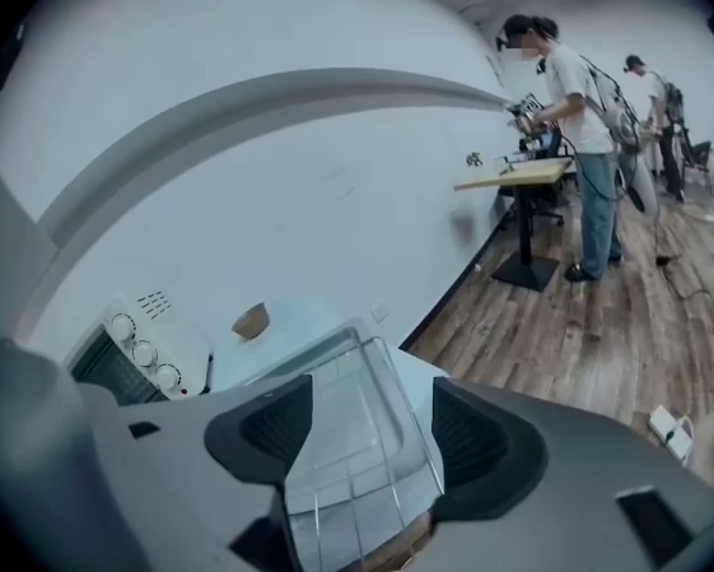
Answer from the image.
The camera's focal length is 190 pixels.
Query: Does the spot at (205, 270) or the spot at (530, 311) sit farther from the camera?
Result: the spot at (530, 311)
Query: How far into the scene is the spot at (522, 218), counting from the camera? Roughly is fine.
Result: 91 centimeters
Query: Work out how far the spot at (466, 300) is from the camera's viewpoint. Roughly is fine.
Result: 116 centimeters
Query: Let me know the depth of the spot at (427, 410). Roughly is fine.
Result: 14 centimeters
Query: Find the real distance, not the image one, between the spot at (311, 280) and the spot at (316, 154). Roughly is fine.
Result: 53 centimeters
